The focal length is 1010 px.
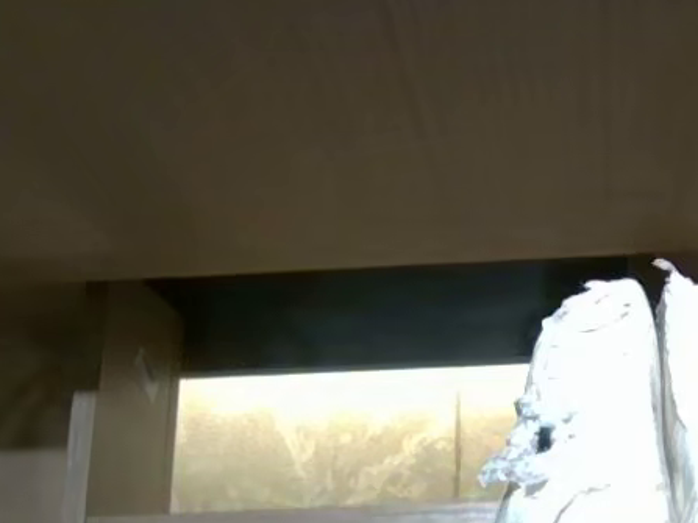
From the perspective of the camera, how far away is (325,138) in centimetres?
51.5

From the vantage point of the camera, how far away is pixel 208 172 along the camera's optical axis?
0.56 m

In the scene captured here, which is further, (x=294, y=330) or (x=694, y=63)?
(x=294, y=330)

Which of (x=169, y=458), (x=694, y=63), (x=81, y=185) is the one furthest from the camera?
(x=169, y=458)

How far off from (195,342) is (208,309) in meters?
0.03

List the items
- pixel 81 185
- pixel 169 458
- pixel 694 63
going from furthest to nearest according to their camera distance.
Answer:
pixel 169 458 → pixel 81 185 → pixel 694 63

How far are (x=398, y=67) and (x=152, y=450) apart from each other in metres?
0.47

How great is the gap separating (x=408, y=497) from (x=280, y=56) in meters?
0.67

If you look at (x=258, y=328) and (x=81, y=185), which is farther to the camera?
(x=258, y=328)

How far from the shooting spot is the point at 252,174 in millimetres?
554

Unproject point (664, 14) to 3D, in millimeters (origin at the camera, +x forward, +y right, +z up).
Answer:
(407, 128, 101)

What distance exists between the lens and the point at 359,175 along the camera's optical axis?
0.55 m

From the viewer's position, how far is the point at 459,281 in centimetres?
90.2

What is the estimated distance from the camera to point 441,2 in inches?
16.27

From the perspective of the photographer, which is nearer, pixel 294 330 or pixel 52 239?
pixel 52 239

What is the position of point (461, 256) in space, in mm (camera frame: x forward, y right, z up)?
(646, 72, 3)

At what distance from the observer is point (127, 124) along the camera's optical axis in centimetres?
51.5

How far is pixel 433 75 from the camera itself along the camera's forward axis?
460 millimetres

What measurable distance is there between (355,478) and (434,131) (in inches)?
24.86

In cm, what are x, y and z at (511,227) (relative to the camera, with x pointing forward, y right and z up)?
(60.1, 9.6, 2.0)

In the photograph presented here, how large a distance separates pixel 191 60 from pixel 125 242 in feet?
0.69

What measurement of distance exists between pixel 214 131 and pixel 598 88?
185 mm

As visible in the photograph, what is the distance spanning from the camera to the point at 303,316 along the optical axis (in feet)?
3.02
